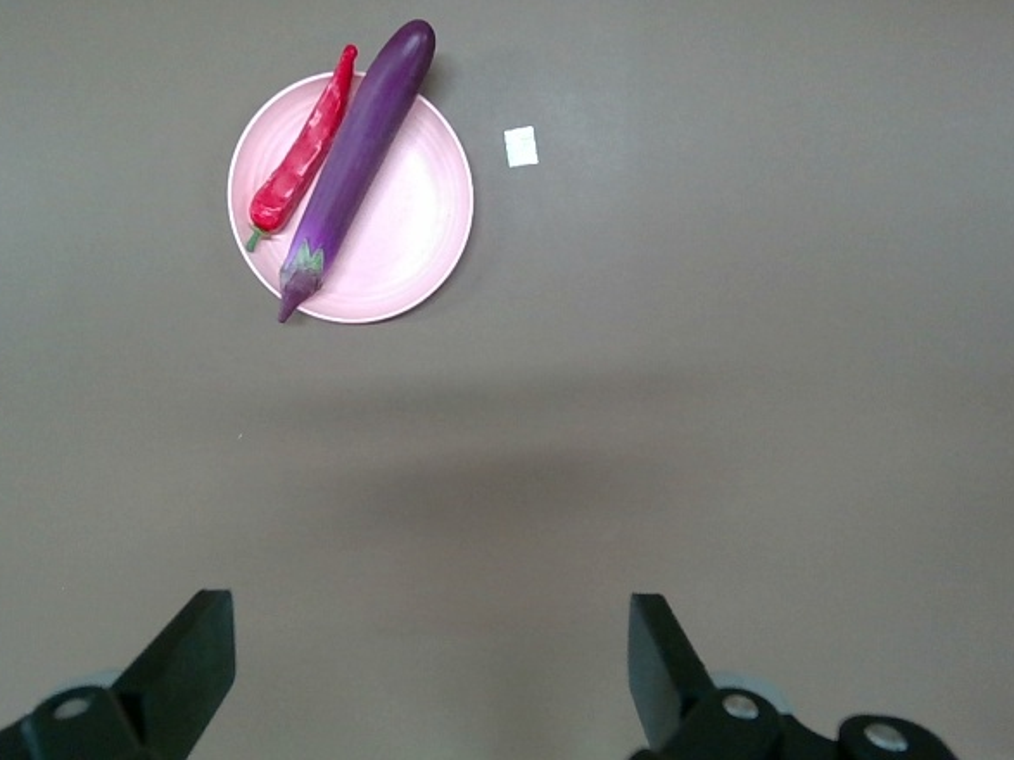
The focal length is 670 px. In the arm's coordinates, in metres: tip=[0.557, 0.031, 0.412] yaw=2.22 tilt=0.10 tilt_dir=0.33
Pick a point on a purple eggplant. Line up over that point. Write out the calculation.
Purple eggplant: pixel (386, 95)
Spot straight below the gripper: (480, 336)
Error right in the image ≈ -0.065 m
Error up in the image ≈ 0.191 m
Image right, in the arm's axes = (cos(yaw), sin(yaw)) = (cos(2.22), sin(2.22)) = (-0.605, 0.797)
Image up, in the arm's axes = (-sin(yaw), cos(yaw)) = (-0.797, -0.605)
Move = error right * image right + error up * image up = -0.065 * (-0.605, 0.797) + 0.191 * (-0.797, -0.605) = (-0.113, -0.167) m
Goal = tip + move = (0.557, 0.031) + (-0.113, -0.167) = (0.444, -0.136) m
Length of the move = sqrt((-0.113)^2 + (-0.167)^2) = 0.202 m
Lined up already (within 0.02 m)? 0.202 >= 0.02, so no
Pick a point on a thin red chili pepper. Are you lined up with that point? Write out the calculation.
Thin red chili pepper: pixel (285, 189)
Spot straight below the gripper: (480, 336)
Error right in the image ≈ -0.152 m
Error up in the image ≈ 0.127 m
Image right, in the arm's axes = (cos(yaw), sin(yaw)) = (cos(2.22), sin(2.22)) = (-0.605, 0.797)
Image up, in the arm's axes = (-sin(yaw), cos(yaw)) = (-0.797, -0.605)
Move = error right * image right + error up * image up = -0.152 * (-0.605, 0.797) + 0.127 * (-0.797, -0.605) = (-0.009, -0.198) m
Goal = tip + move = (0.557, 0.031) + (-0.009, -0.198) = (0.548, -0.167) m
Length of the move = sqrt((-0.009)^2 + (-0.198)^2) = 0.198 m
Lined up (within 0.02 m)? 0.198 >= 0.02, so no
